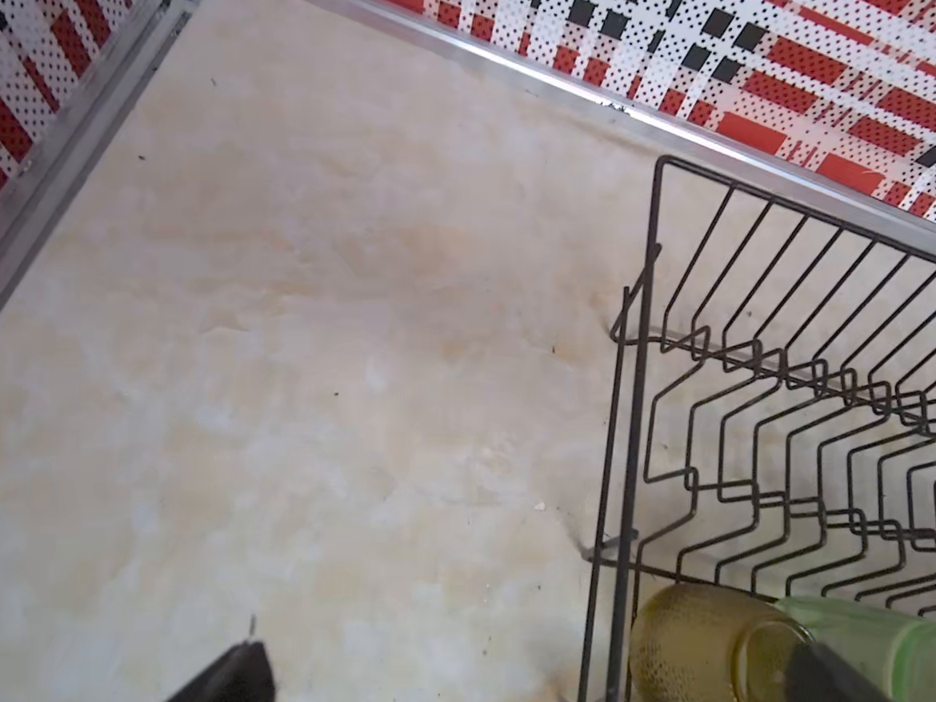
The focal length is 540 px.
If the image were rotated by two quarter turns, would the dish rack at pixel (x=828, y=422) sit on the right or left? Format: JSON
Answer: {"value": "left"}
From the middle of the image, which direction, right or left, should a sideways sweep go so that it reaches the border having never met the dish rack at pixel (x=828, y=422)? Format: JSON
Answer: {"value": "left"}
